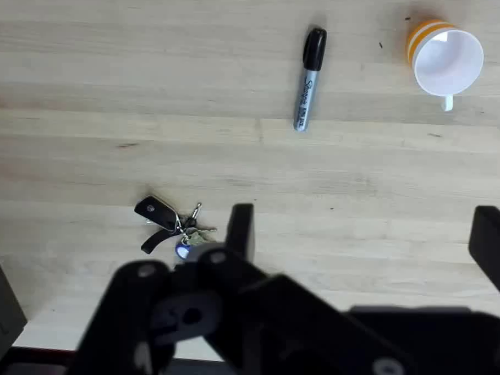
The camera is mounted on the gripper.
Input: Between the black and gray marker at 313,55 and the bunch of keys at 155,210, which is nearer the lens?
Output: the black and gray marker
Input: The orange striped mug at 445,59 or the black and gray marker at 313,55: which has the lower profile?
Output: the black and gray marker
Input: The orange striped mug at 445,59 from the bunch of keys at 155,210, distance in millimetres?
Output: 491 millimeters
